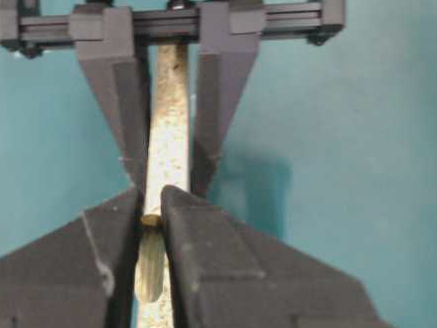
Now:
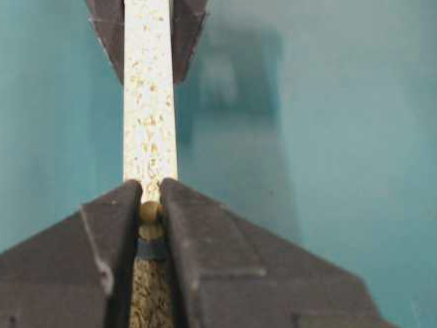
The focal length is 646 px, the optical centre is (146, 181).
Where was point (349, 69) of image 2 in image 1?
hidden
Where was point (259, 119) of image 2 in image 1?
out of view
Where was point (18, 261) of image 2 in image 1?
on the gripper
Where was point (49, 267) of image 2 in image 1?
on the gripper
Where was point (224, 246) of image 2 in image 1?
on the gripper
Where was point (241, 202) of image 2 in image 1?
out of view
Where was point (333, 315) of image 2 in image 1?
on the gripper
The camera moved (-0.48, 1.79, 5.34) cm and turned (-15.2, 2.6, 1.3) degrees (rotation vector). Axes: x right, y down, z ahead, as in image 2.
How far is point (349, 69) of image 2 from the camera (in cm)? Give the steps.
In image 1: hidden, so can't triangulate
Estimated depth: about 22.4 cm
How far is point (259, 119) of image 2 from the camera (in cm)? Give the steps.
In image 1: out of view, so can't triangulate
Estimated depth: about 21.7 cm
